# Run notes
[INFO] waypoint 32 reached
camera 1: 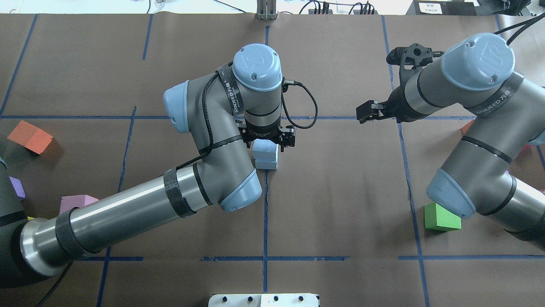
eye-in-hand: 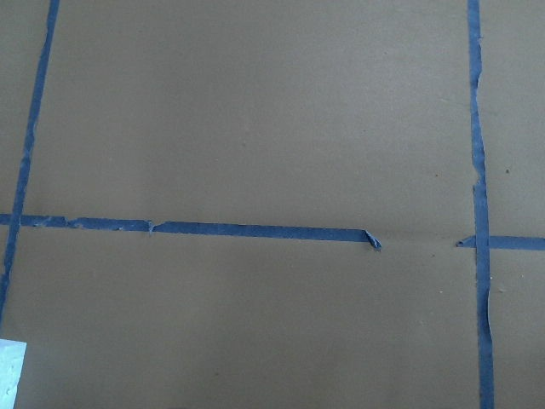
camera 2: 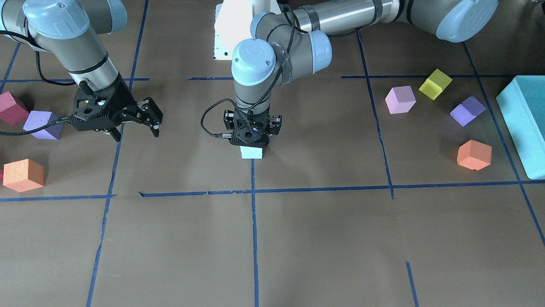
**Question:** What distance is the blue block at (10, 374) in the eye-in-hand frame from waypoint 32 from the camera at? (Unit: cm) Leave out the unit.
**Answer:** 31.0

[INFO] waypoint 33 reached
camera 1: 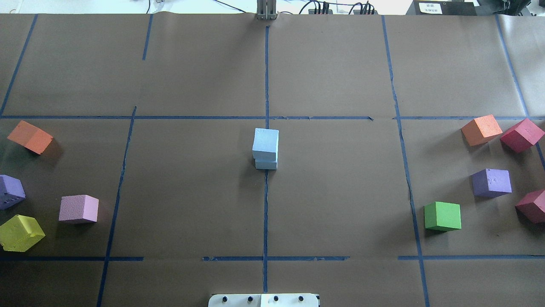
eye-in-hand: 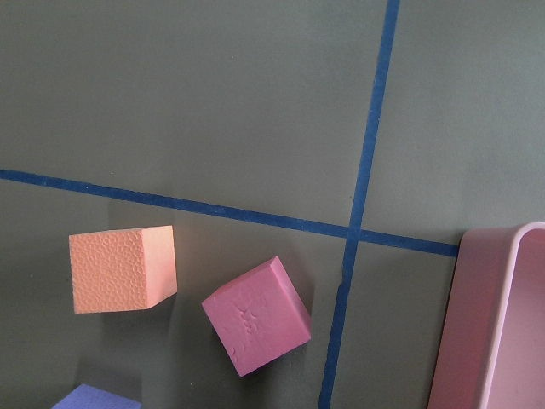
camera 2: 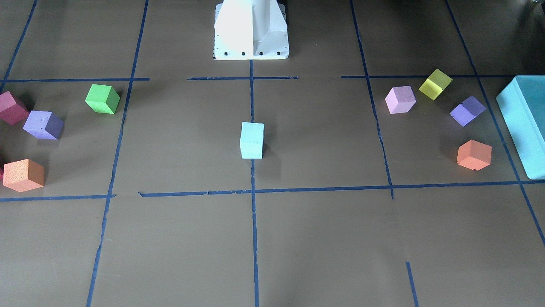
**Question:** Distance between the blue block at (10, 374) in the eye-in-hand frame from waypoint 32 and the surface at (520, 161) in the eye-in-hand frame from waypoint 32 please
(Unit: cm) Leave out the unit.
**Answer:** 44.1

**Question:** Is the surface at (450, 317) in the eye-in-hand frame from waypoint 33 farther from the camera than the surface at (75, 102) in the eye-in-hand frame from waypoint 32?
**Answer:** no

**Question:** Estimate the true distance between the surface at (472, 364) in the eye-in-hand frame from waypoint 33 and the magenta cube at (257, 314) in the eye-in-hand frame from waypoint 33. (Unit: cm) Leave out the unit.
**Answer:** 14.8

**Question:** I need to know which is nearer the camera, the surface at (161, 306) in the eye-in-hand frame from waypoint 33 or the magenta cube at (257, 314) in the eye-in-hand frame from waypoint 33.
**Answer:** magenta cube at (257, 314) in the eye-in-hand frame from waypoint 33

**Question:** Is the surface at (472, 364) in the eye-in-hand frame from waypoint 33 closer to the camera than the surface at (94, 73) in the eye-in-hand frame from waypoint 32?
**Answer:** yes

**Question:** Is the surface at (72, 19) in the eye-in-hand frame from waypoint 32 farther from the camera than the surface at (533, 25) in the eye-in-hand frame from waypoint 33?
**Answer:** yes

